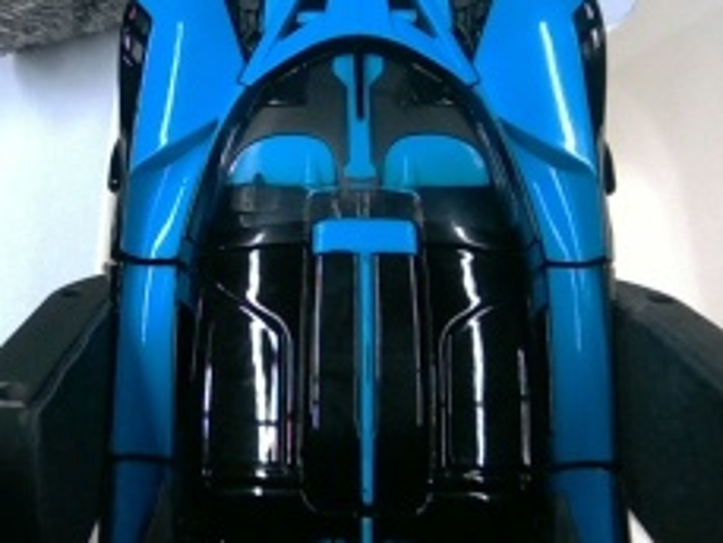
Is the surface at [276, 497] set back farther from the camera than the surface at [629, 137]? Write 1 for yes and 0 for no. 0
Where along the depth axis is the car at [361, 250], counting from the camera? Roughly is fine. ~7 cm.
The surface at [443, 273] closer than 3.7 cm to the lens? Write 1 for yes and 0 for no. 0
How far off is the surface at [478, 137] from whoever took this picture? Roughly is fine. ~8 cm.
